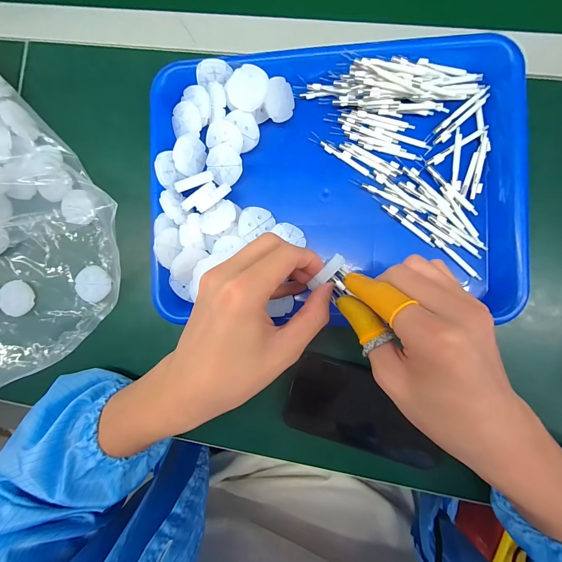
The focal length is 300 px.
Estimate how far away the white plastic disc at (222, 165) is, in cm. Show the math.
Opposite edges: (224, 143), (224, 183)
Actual size ≈ 3.8 cm
Size in the image = 183 - 143 = 40 px
Distance = focal length * actual size / size in the image = 300 * 3.8 / 40 = 28.5 cm
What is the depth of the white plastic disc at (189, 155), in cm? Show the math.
Opposite edges: (188, 133), (188, 176)
Actual size ≈ 4.0 cm
Size in the image = 176 - 133 = 43 px
Distance = focal length * actual size / size in the image = 300 * 4.0 / 43 = 27.9 cm
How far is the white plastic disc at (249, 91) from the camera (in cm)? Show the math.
Opposite edges: (246, 64), (246, 112)
Actual size ≈ 4.2 cm
Size in the image = 112 - 64 = 48 px
Distance = focal length * actual size / size in the image = 300 * 4.2 / 48 = 26.2 cm
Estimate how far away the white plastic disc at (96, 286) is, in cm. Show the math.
Opposite edges: (93, 265), (93, 304)
Actual size ≈ 4.1 cm
Size in the image = 304 - 265 = 39 px
Distance = focal length * actual size / size in the image = 300 * 4.1 / 39 = 31.5 cm
